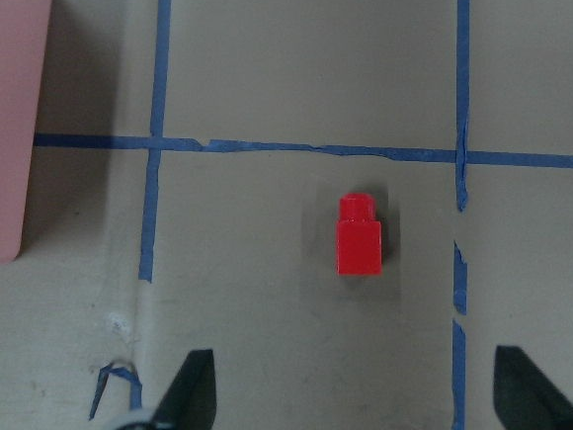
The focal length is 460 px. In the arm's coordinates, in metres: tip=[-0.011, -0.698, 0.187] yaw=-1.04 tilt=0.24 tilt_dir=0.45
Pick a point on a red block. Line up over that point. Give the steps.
Red block: at (359, 231)
Spot straight below the gripper: (331, 301)
Offset right in the picture ≈ 0.019 m
Offset up in the picture ≈ 0.050 m
Picture right, in the arm's axes = (cos(yaw), sin(yaw)) = (cos(-1.04), sin(-1.04)) = (0.506, -0.862)
Picture up, in the arm's axes = (-sin(yaw), cos(yaw)) = (0.862, 0.506)
Move = offset right × picture right + offset up × picture up = 0.019 × (0.506, -0.862) + 0.050 × (0.862, 0.506) = (0.053, 0.009) m
Target = tip + move = (-0.011, -0.698) + (0.053, 0.009) = (0.042, -0.689) m
Length of the move = √(0.053² + 0.009²) = 0.054 m
Lined up before the move (within 0.02 m)? 0.054 ≥ 0.02, so no
